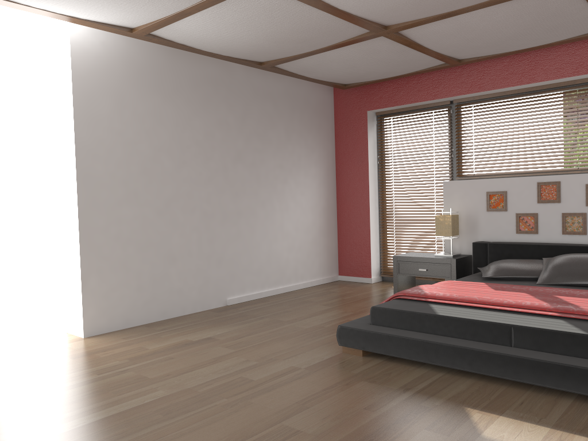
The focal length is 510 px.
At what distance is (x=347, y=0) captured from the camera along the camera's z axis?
3374mm

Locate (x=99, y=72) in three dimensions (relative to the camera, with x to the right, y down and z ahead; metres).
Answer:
(-1.58, -1.21, 4.13)

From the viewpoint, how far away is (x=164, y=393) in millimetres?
2788

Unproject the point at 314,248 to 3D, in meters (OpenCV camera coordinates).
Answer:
(0.26, 0.35, 6.22)

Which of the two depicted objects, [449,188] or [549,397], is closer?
[549,397]

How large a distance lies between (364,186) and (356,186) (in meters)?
0.13

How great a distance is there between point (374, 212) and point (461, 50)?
2281mm

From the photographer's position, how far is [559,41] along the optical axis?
14.7 feet

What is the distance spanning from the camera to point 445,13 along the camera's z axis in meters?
3.71

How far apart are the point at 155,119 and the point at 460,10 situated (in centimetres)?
265

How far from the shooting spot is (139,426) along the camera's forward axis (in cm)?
238

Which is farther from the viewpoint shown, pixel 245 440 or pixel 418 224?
pixel 418 224

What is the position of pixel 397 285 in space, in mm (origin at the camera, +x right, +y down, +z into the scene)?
(1093, 685, 5399)

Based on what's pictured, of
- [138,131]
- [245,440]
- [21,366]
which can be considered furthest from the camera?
[138,131]

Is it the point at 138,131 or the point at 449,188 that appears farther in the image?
the point at 449,188

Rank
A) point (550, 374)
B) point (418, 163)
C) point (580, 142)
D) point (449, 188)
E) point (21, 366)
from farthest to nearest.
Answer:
point (418, 163) → point (449, 188) → point (580, 142) → point (21, 366) → point (550, 374)

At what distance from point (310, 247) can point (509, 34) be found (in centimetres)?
315

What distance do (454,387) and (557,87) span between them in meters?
3.57

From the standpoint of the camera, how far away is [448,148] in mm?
5706

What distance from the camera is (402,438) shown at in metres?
2.18

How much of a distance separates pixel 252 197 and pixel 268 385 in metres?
2.83

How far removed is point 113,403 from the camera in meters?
2.66

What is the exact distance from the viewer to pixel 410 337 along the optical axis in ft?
10.1
